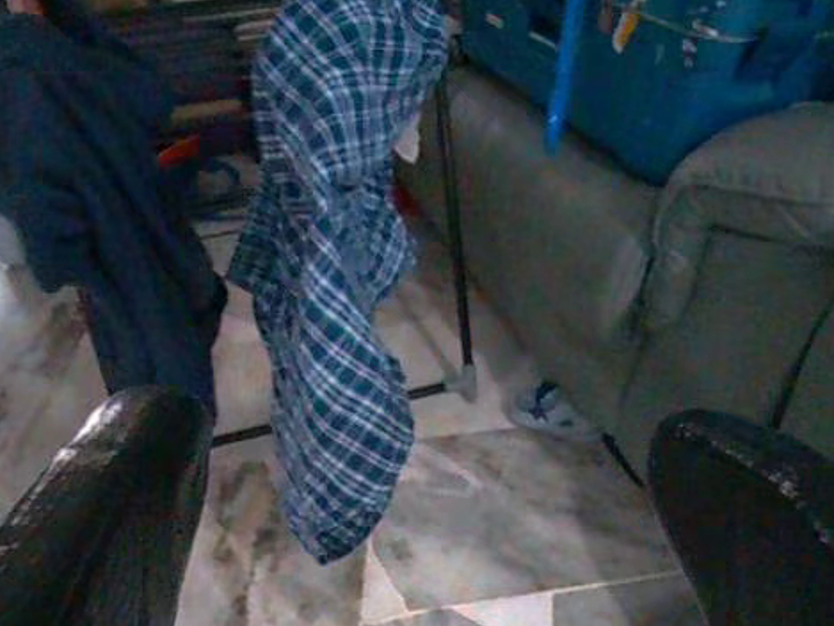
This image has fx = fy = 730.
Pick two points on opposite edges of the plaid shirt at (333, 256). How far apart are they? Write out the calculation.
Actual size ~ 15.4 cm
Endpoints: (239, 248), (409, 263)
Size in pixels = sqrt((409 - 239)**2 + (263 - 248)**2) = 171 px
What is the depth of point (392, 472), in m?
0.595
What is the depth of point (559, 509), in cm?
105.0
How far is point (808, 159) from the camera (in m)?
0.651
